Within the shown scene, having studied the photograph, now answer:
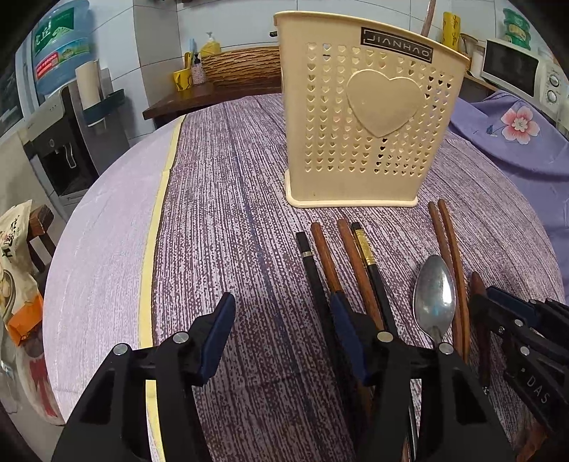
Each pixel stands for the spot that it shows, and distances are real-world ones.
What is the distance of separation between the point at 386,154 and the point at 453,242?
101mm

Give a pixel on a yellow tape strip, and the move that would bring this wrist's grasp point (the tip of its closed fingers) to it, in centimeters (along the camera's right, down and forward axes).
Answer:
(157, 220), offset (-12.2, -5.2, 5.5)

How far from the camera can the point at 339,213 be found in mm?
183

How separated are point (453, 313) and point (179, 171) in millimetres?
306

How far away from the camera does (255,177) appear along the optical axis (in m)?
0.22

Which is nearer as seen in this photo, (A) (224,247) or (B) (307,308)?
(B) (307,308)

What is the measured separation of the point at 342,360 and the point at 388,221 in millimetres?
123

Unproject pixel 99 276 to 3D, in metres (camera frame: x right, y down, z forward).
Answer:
(-0.167, 0.034, 0.143)

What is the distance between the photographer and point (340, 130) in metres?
0.13

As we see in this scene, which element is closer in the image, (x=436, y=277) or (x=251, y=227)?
(x=436, y=277)

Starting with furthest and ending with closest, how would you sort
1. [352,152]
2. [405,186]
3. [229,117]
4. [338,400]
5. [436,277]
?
[229,117] > [405,186] > [352,152] > [436,277] > [338,400]

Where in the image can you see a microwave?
(516,71)

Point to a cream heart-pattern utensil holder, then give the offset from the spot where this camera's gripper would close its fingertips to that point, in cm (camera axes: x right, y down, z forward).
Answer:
(356, 142), offset (5.2, -10.5, 1.1)

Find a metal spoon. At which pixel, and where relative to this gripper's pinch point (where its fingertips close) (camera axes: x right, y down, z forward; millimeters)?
(434, 299), offset (95, 3, -20)

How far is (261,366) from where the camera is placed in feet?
0.35

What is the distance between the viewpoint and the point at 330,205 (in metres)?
0.19

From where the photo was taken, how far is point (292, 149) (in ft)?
0.49

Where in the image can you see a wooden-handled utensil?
(478, 284)

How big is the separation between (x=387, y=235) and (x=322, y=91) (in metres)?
0.12

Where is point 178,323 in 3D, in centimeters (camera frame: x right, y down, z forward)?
(-6.9, 5.5, 12.3)

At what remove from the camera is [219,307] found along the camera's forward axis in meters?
0.10

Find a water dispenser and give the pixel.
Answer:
[60, 107]

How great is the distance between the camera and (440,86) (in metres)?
0.09
